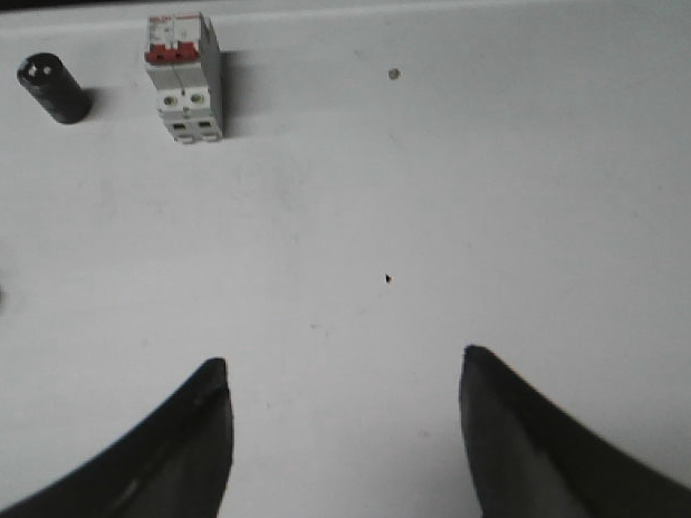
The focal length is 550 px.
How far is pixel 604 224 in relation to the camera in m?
0.376

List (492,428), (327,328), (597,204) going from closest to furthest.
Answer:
(492,428) → (327,328) → (597,204)

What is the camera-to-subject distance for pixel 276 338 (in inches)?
13.81

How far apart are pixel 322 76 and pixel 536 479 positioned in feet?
1.256

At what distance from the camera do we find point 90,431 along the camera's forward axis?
333 mm

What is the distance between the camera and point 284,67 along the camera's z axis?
16.53 inches

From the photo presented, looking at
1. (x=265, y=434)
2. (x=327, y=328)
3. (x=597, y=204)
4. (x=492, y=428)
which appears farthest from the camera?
(x=597, y=204)

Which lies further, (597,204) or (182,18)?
(597,204)

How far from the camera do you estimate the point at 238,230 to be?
1.233 feet

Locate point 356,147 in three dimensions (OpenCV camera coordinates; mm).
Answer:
(8, -81, 397)

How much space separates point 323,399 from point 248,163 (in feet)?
0.566

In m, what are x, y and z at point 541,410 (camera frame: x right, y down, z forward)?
(0.031, 0.024, 0.087)

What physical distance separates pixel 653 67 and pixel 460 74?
0.146m

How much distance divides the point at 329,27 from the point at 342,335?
24.6 centimetres

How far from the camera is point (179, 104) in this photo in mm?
360

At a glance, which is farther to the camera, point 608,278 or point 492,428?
point 608,278

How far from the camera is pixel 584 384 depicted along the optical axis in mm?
341

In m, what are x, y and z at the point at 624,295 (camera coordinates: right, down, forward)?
(0.180, 0.023, 0.360)

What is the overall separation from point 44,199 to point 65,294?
7.3cm

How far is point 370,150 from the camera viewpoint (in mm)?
396

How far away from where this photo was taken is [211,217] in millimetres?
379

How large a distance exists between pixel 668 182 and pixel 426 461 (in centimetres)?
25.4

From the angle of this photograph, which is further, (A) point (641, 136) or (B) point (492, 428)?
(A) point (641, 136)
